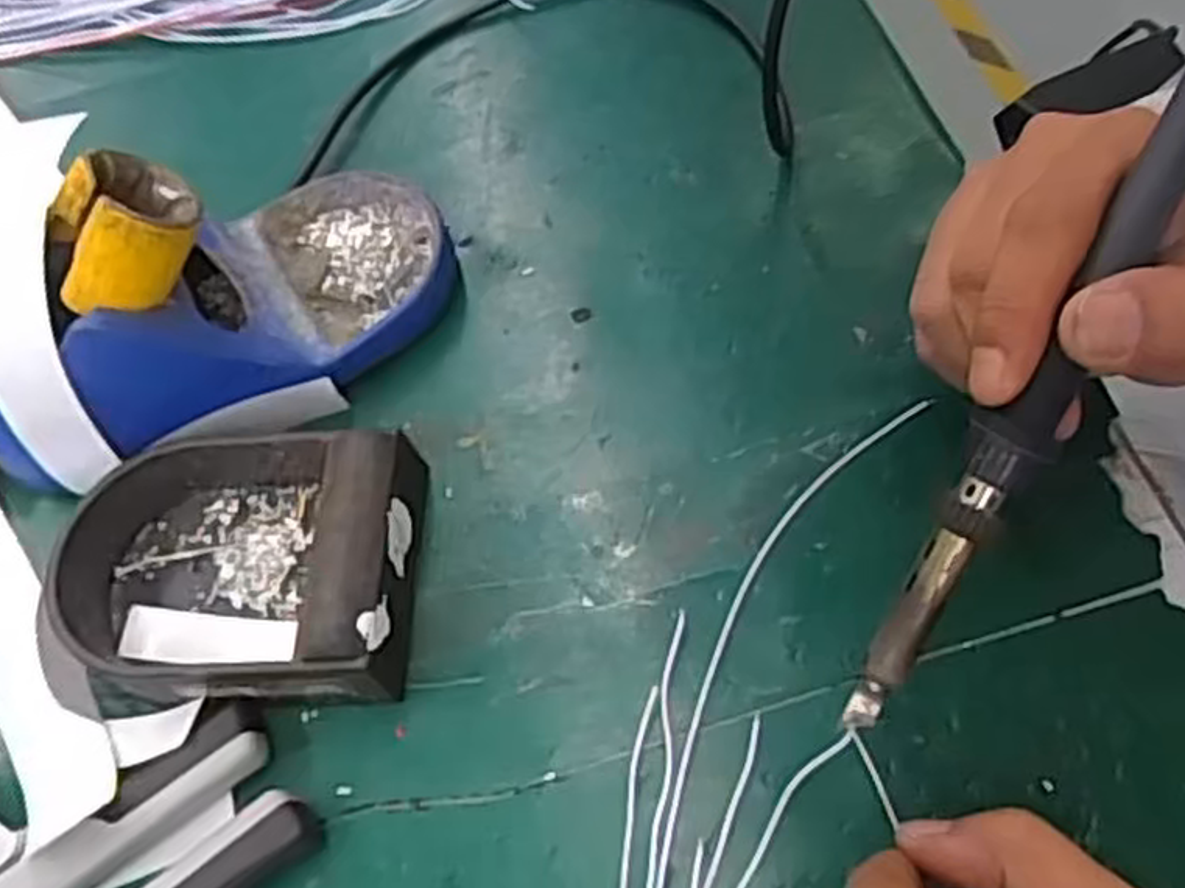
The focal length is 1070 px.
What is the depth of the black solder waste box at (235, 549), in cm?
31.6
